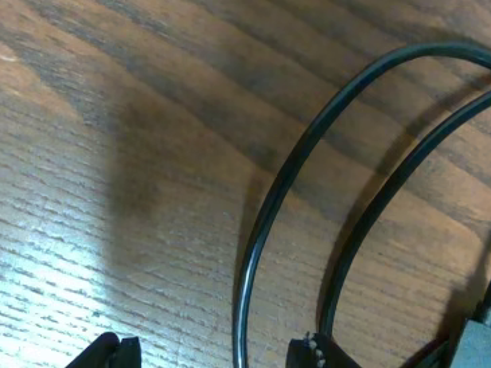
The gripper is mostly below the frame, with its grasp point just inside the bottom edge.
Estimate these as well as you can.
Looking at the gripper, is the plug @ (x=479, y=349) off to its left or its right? Right
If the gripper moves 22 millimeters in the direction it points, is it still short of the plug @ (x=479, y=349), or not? Yes
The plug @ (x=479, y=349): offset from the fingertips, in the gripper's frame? 86 millimeters right, 31 millimeters down and 34 millimeters forward
